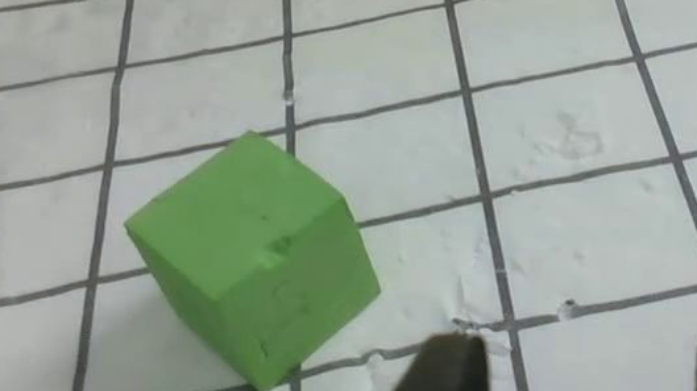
[INFO] depth margin pixel [683, 7] over pixel [297, 333] (inches): 2.3
[INFO] pixel [540, 130] z distance from camera (inches): 12.0
[INFO] pixel [112, 146] camera range (inches): 13.3
[INFO] distance from camera to pixel [166, 300] (inches): 11.6
[INFO] camera depth of pixel [377, 149] (inches): 12.3
[INFO] camera range to pixel [529, 149] (inches): 11.8
